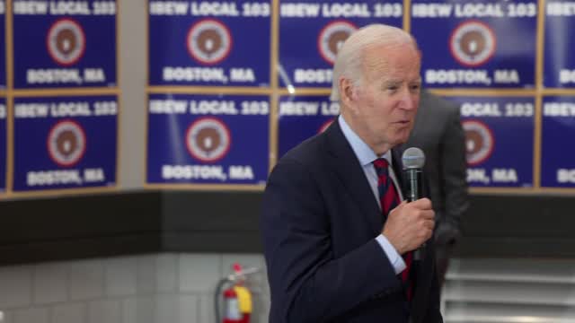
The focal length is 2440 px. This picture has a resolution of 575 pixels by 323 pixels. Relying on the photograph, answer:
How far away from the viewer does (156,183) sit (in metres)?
13.6

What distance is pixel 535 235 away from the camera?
13477 mm

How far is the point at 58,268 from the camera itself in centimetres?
1315

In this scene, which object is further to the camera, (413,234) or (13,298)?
(13,298)

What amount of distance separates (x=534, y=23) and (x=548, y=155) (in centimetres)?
73

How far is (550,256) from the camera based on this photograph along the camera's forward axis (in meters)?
13.4

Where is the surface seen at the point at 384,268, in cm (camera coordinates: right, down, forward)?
(23, 25, 563)

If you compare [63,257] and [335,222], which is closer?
[335,222]

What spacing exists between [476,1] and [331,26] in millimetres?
804

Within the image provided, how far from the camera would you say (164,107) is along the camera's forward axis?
13539 millimetres

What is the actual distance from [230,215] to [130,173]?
0.62 m

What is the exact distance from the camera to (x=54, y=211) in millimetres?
13031

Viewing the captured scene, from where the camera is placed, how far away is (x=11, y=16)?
41.6ft

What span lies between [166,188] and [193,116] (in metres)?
0.44

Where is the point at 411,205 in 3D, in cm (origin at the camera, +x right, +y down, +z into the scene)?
(29, 10, 565)

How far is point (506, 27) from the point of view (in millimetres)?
13258

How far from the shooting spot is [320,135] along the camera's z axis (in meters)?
6.05

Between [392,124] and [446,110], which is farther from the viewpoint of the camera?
[446,110]

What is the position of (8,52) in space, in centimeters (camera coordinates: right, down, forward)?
(-145, -57, 1268)

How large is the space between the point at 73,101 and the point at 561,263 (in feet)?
9.31

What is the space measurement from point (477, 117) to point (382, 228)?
751cm
